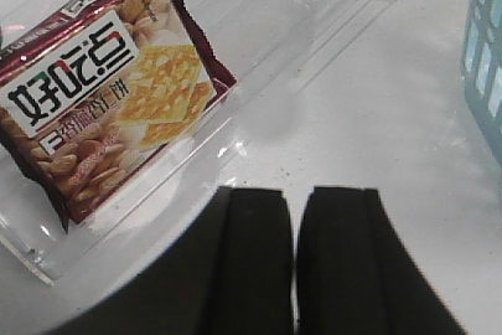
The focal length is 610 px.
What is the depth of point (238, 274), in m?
0.089
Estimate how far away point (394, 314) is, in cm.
8.0
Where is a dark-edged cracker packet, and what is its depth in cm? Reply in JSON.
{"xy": [117, 75], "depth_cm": 36.7}
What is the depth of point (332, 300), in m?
0.082
